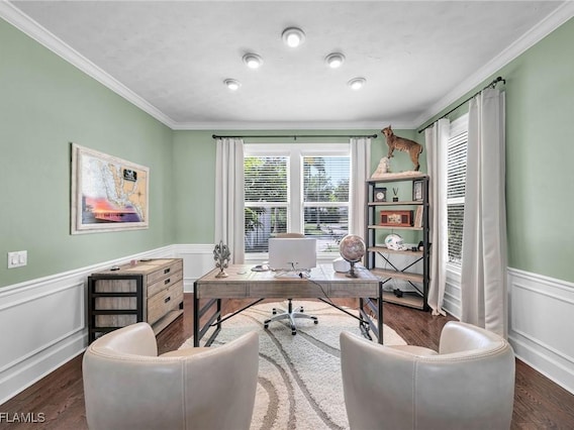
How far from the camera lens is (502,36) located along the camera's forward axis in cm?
204

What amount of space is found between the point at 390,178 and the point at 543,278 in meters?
1.98

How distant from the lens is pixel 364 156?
3966 mm

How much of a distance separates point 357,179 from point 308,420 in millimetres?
3180

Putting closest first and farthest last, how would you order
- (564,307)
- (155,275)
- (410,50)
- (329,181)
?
(564,307) → (410,50) → (155,275) → (329,181)

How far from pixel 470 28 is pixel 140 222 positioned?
12.9 ft

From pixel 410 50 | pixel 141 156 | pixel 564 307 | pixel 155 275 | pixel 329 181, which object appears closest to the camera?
pixel 564 307

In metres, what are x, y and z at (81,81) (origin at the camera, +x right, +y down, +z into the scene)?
(-1.94, -1.27, 2.53)

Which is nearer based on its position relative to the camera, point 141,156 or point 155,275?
point 155,275

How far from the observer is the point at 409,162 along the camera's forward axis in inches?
156

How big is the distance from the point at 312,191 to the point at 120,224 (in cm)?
267

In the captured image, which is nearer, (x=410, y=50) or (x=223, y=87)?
(x=410, y=50)

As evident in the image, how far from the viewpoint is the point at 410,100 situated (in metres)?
3.26

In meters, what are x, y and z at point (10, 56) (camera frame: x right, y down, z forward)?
(-1.97, -1.14, 1.93)

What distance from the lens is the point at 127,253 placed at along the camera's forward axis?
10.3 feet

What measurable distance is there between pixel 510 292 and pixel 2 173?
163 inches

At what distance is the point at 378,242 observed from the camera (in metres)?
4.07

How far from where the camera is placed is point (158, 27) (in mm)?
2049

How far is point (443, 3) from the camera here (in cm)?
172

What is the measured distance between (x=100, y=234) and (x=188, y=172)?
1771 millimetres

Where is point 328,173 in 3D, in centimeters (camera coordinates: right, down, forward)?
(71, -70, 420)

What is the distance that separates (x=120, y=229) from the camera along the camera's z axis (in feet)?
9.84

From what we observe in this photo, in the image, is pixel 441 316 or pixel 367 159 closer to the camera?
pixel 441 316
